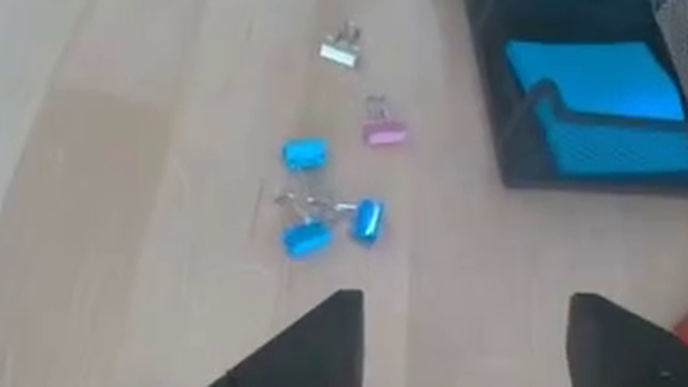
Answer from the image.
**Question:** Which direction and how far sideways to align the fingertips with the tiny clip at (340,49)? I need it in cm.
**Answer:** left: 3.9

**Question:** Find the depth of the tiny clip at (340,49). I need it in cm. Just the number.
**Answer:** 30.6

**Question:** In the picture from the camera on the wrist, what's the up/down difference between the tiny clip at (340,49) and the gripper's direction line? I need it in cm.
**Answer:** up: 1.7

